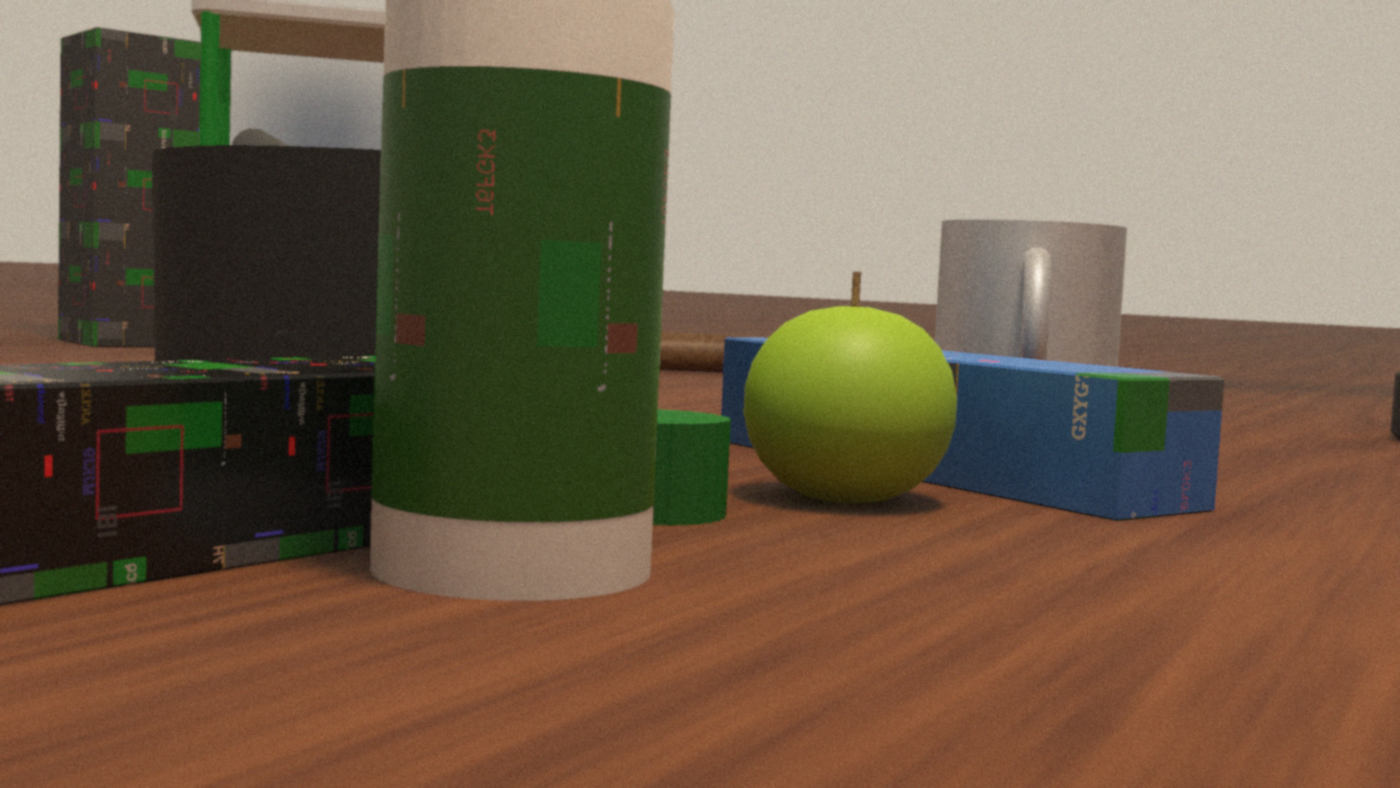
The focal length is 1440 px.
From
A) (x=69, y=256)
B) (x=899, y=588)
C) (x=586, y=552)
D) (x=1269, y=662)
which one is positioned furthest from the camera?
(x=69, y=256)

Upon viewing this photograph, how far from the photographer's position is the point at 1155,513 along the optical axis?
16.14 inches

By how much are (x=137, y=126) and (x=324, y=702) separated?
81.2 centimetres

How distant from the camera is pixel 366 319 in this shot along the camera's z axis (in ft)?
1.377

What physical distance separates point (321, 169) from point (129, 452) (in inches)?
6.54

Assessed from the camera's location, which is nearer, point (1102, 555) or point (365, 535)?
point (365, 535)

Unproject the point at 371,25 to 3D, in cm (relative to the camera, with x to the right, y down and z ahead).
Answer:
(-51.7, -58.0, 226.4)

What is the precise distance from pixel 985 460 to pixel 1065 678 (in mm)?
208

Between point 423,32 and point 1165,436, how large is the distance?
0.245 metres

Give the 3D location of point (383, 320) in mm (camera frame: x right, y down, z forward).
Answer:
(-62, -14, 283)

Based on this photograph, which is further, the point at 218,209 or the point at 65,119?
the point at 65,119

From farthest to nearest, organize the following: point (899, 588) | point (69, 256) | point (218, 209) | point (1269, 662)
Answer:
point (69, 256) > point (218, 209) > point (899, 588) > point (1269, 662)

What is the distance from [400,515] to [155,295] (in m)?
0.229

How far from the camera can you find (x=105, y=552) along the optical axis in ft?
0.871

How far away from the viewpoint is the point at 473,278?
268 mm

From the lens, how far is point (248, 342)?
427 mm

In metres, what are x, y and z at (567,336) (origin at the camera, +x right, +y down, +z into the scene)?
(-0.025, -0.011, 0.271)

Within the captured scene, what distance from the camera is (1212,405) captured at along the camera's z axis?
42.1cm

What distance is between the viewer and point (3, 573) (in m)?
0.250

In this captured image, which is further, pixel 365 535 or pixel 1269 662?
pixel 365 535

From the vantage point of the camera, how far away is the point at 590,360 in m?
0.274

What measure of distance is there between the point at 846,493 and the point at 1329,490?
0.197 metres

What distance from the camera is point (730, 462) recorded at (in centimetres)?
49.1
